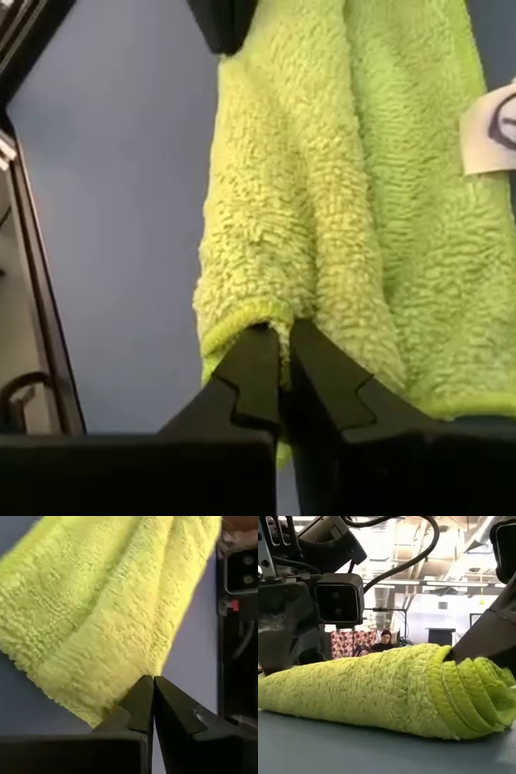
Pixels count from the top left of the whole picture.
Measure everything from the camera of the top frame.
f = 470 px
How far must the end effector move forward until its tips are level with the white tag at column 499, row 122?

3.6 centimeters

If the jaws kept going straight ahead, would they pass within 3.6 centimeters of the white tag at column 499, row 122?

No

